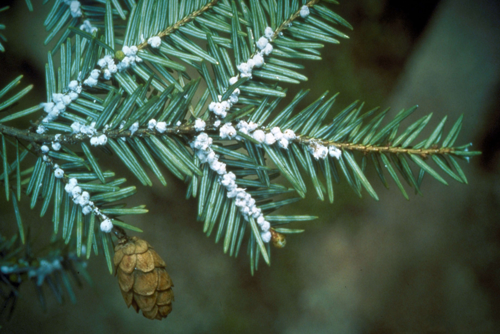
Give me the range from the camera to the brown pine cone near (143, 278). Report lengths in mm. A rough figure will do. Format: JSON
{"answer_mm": 76}
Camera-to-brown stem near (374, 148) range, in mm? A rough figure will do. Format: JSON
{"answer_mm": 78}
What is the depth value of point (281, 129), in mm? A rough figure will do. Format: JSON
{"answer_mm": 79}
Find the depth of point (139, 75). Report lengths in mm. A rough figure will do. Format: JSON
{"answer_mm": 78}
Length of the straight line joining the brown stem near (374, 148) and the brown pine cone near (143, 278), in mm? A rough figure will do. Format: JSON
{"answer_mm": 58}
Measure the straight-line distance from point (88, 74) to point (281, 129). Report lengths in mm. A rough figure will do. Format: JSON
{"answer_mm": 44}
